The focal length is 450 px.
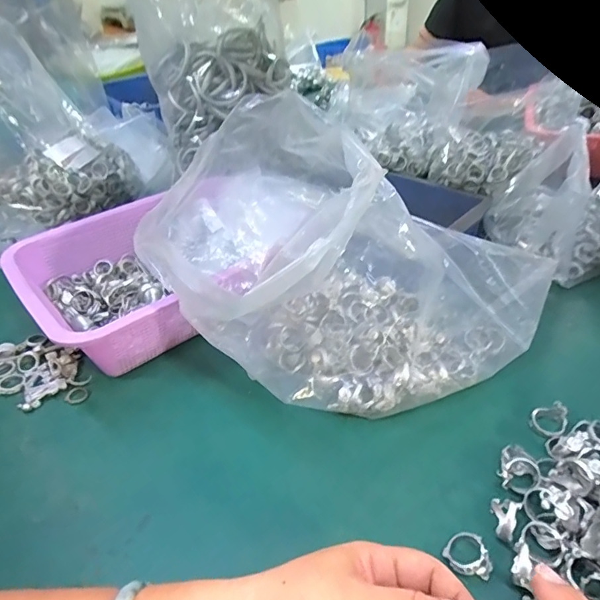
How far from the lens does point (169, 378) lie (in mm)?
437

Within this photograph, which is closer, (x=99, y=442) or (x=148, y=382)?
(x=99, y=442)

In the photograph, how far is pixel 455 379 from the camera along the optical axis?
40.5 centimetres

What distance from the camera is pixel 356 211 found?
328 mm

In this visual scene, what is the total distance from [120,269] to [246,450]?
0.284 metres

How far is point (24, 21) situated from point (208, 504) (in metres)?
1.020

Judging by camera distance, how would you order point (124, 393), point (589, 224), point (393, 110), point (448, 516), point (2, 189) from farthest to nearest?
point (393, 110)
point (2, 189)
point (589, 224)
point (124, 393)
point (448, 516)

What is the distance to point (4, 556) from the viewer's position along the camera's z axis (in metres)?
0.309

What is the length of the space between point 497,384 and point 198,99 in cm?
52.7

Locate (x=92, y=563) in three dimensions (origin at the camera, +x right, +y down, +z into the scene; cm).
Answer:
(-14.2, 18.0, 31.1)

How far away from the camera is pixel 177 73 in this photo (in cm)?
65.6

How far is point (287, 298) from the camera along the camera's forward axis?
0.422 metres

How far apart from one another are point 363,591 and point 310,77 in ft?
4.100

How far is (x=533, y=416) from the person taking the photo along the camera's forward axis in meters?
0.377

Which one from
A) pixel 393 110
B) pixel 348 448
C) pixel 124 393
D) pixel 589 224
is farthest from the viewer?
pixel 393 110

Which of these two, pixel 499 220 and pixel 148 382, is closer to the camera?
pixel 148 382

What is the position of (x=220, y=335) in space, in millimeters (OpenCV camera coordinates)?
(-65, 29, 369)

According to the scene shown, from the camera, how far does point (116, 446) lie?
1.226 ft

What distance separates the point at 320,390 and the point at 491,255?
212 millimetres

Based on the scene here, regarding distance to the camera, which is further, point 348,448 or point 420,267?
point 420,267

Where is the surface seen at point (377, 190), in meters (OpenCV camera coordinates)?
(0.060, -0.085, 0.352)

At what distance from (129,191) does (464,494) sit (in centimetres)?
62.8

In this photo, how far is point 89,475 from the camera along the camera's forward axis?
1.163 ft
